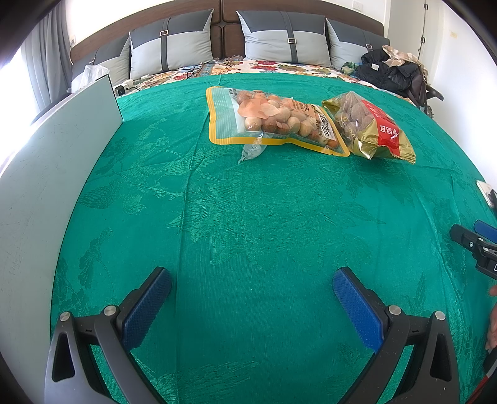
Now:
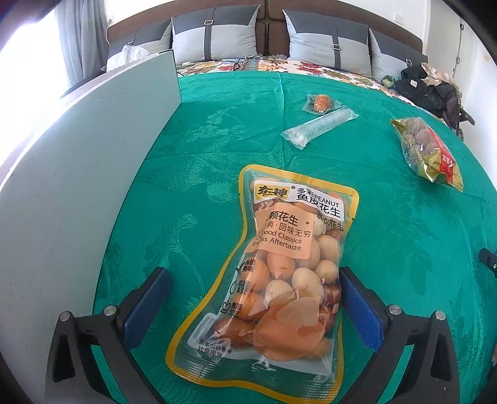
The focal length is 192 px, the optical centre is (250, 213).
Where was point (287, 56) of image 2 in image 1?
[243, 56]
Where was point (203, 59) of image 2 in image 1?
[161, 70]
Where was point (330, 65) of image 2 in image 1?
[287, 60]
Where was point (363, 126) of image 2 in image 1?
hidden
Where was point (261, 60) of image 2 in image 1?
[216, 64]
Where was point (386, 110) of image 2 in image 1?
[331, 95]
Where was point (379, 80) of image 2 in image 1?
[338, 69]
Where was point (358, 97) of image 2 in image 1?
[301, 86]
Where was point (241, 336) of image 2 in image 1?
hidden
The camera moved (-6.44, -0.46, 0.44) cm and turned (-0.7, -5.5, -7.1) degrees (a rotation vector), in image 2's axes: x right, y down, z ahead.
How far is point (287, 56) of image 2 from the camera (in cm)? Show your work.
Same point in image 1: (243, 56)
Lens distortion: too large to triangulate
Estimated depth ≈ 89.5 cm
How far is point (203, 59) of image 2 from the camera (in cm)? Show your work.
Same point in image 1: (161, 70)
Lens distortion: too large to triangulate
Estimated depth ≈ 85.1 cm
